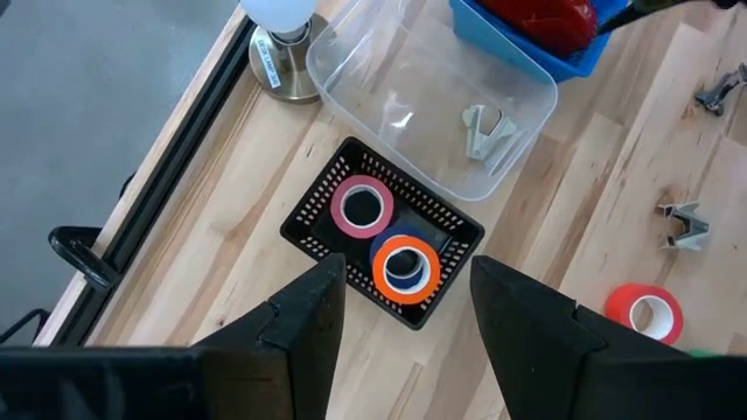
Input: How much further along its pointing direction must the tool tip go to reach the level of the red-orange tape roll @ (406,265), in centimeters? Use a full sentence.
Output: The approach depth from the fingertips to the red-orange tape roll @ (406,265) is about 22.4 cm.
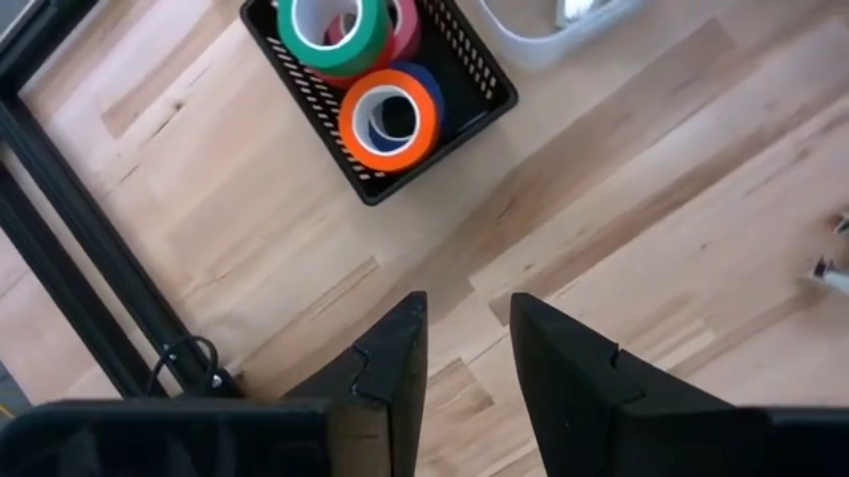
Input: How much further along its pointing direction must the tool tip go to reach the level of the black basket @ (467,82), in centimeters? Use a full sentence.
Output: The approach depth from the fingertips to the black basket @ (467,82) is about 22.1 cm.
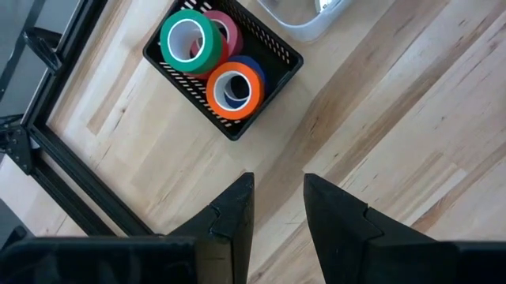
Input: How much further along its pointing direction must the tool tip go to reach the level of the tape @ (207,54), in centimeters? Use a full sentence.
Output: The approach depth from the fingertips to the tape @ (207,54) is about 17.0 cm.
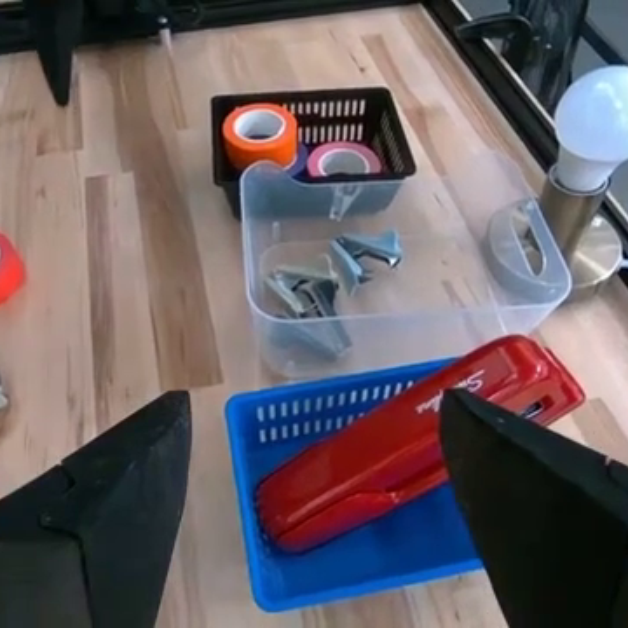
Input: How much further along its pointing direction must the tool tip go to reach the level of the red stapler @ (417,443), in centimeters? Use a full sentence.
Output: The approach depth from the fingertips to the red stapler @ (417,443) is about 12.9 cm.
